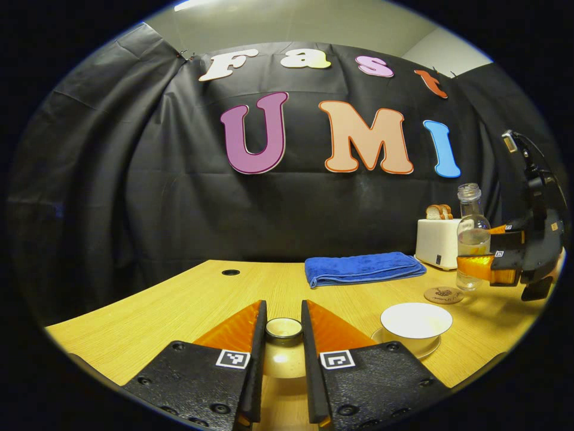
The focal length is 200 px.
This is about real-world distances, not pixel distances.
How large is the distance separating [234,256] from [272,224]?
0.639 ft

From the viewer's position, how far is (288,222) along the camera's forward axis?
64.3 centimetres

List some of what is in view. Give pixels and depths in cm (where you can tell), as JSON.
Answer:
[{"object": "lid", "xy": [284, 328]}, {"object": "folded blue towel", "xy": [362, 267], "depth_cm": 49.7}, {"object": "wooden table", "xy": [184, 305], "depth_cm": 28.6}, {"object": "white teacup", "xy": [415, 319]}, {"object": "round coaster", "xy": [443, 294]}]

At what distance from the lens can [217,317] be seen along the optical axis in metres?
0.262

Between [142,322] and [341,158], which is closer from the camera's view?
[142,322]

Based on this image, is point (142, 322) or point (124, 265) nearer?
point (142, 322)

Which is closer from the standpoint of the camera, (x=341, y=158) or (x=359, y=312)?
(x=359, y=312)

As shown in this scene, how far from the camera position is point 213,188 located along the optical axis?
25.59 inches

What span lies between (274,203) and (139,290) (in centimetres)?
60.7

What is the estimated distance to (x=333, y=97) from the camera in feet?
1.987

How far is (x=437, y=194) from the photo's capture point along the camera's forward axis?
57.9cm

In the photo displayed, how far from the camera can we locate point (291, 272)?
55.3 cm

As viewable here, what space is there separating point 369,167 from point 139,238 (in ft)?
2.730

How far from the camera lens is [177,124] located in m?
0.592

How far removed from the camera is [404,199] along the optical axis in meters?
0.598

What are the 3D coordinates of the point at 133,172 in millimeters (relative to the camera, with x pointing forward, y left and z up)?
(471, 512, 166)

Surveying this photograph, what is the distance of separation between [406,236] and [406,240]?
18mm

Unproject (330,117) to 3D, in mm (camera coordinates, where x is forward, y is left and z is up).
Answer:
(591, -158, 398)
